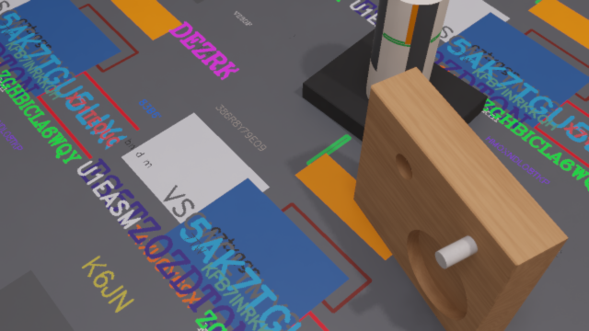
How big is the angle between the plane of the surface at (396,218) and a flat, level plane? 90 deg
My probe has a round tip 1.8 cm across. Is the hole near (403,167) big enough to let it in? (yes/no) no
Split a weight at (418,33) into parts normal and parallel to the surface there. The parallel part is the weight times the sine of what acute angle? 90 deg
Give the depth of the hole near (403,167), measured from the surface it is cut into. 0.4 cm
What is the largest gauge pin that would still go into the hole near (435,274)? 3.8 cm
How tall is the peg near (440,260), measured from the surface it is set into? 1.2 cm
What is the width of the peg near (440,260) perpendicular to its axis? 0.6 cm
